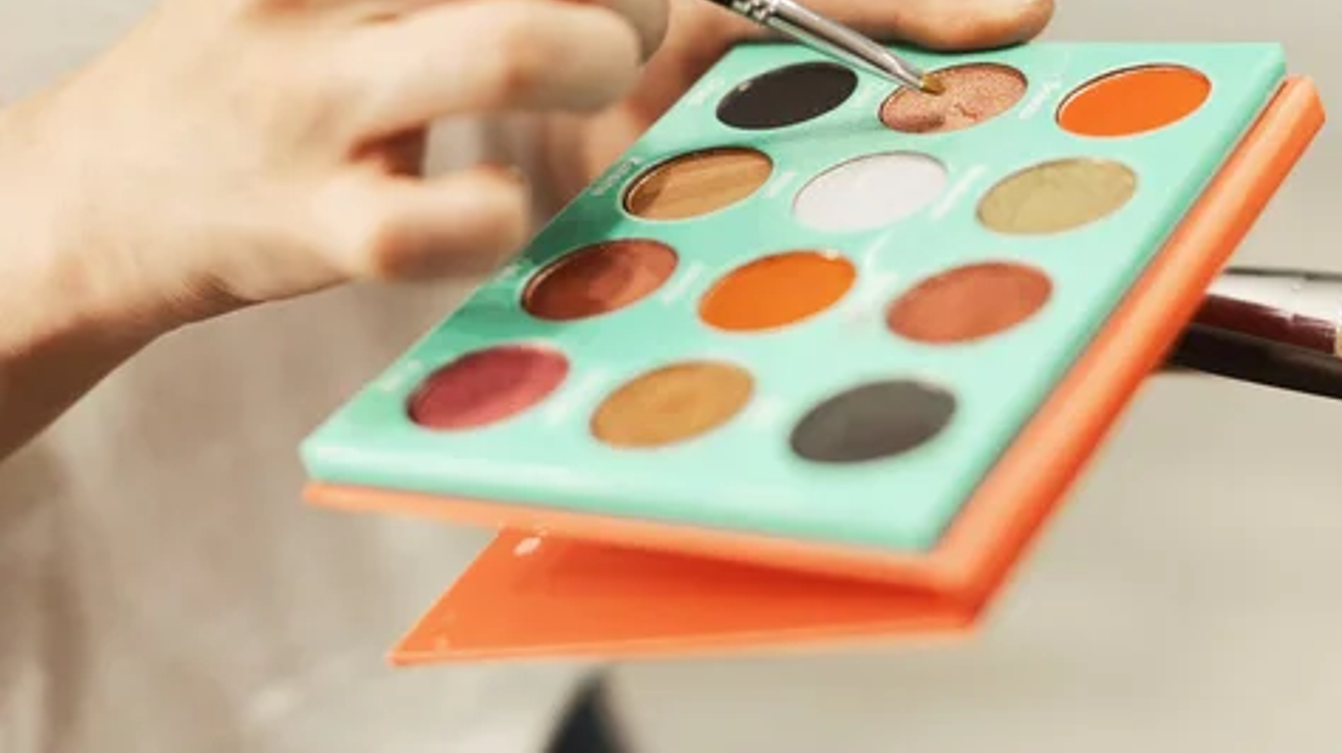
* **the round eyeshadow pan at [873, 423] depth value:** 41.7 cm
* **the orange palette base depth estimate:** 41.8 cm
* **the spot at pixel [595, 49] z-depth:** 42.4 cm
* **the spot at pixel [1020, 287] distance from lens:** 44.2 cm
* **distance between the round eyeshadow pan at [873, 423] and the spot at pixel [595, 49]:** 6.9 cm
